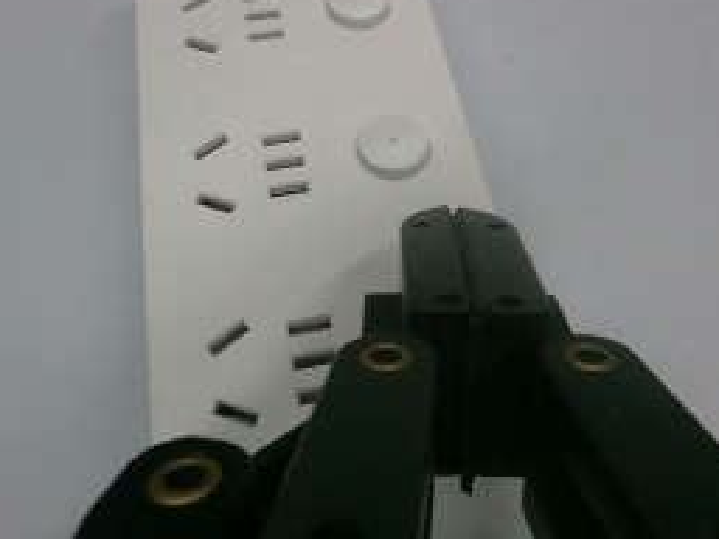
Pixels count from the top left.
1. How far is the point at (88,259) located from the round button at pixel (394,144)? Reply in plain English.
The 3D distance between the point at (88,259) and the round button at pixel (394,144) comes to 8.0 cm.
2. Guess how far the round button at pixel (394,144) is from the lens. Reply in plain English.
From the lens, the round button at pixel (394,144) is about 12.4 cm away.
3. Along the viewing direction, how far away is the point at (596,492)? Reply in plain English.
From the lens, the point at (596,492) is about 5.9 cm away.
